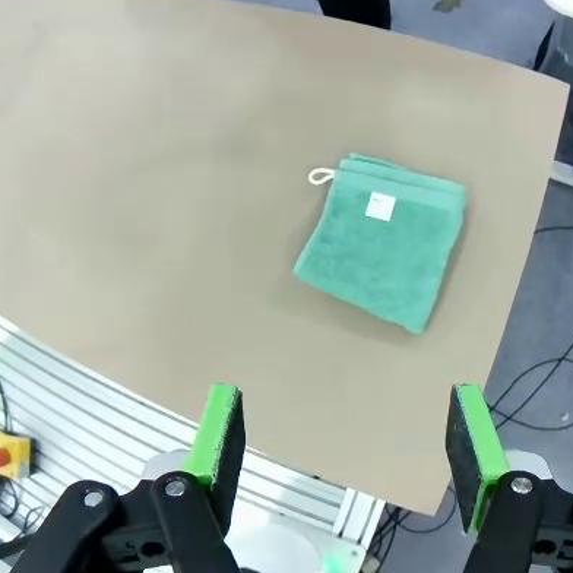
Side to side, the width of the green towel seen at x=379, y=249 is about 16.0 centimetres.
